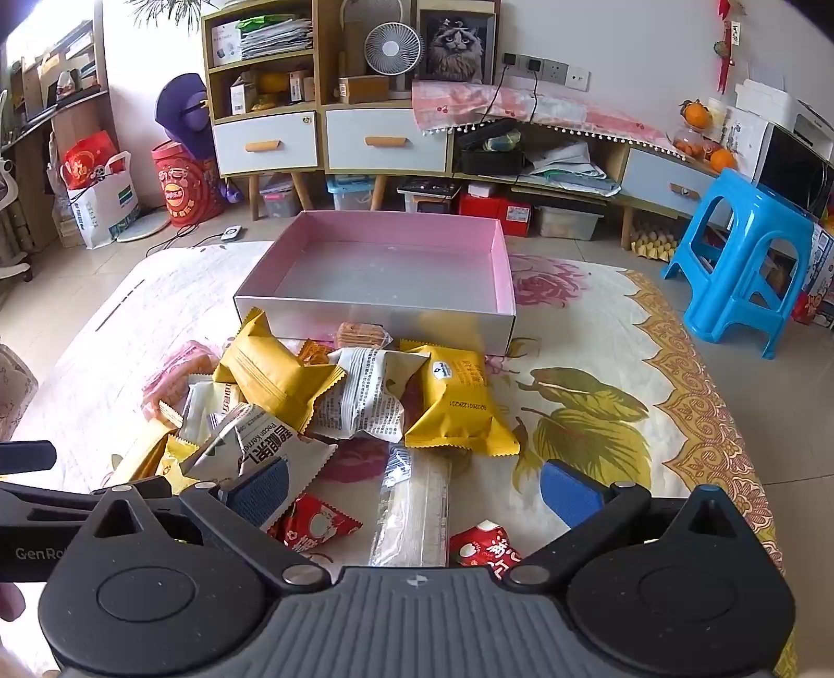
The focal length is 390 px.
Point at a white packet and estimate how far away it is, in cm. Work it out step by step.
Pixel: (363, 401)
Edge pixels: (356, 433), (380, 349)
Size in the image = sqrt((380 - 356)**2 + (433 - 349)**2) = 87 px
Actual size ~ 5.8 cm
Distance = focal length * actual size / size in the image = 390 * 5.8 / 87 = 26.0 cm
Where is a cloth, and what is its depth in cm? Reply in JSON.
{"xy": [603, 368], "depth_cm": 33.7}
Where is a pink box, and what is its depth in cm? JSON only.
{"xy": [432, 278], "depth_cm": 42.5}
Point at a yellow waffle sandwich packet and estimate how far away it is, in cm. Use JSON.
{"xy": [462, 415], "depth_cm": 24.6}
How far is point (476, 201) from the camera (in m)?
1.121
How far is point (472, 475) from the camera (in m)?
0.260
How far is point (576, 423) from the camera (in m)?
0.294
